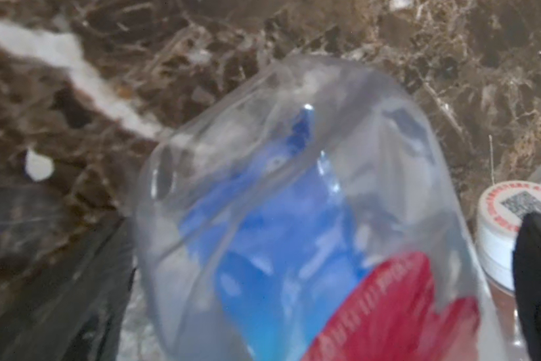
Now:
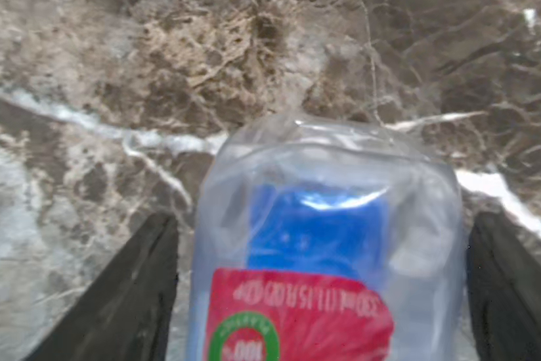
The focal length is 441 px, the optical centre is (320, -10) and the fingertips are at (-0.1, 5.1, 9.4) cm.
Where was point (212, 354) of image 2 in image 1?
out of view
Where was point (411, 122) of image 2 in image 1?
out of view
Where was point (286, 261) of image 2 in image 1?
out of view
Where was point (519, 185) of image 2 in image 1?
[103, 55]
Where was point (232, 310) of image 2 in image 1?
out of view
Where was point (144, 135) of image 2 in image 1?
out of view
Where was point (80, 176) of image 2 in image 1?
out of view
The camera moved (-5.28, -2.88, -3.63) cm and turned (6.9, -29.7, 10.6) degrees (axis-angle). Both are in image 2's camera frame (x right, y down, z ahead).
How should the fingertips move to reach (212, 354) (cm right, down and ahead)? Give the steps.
Same point in image 1: out of view, so can't triangulate
Depth ≈ 7.5 cm
Right of the camera ≈ -1.8 cm
Down from the camera ≈ 5.8 cm
Offset = (right, down, depth) − fingertips = (-1.8, 5.8, 7.5) − (-0.1, 5.1, 9.4) = (-1.7, 0.7, -1.9) cm
Between the fingers? yes
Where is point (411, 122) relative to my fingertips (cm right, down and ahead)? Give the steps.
Same point in image 1: out of view, so can't triangulate
Depth ≈ 13.7 cm
Right of the camera ≈ 2.8 cm
Down from the camera ≈ 3.8 cm
Offset = (right, down, depth) − fingertips = (2.8, 3.8, 13.7) − (-0.1, 5.1, 9.4) = (2.9, -1.3, 4.3) cm
Between the fingers? no
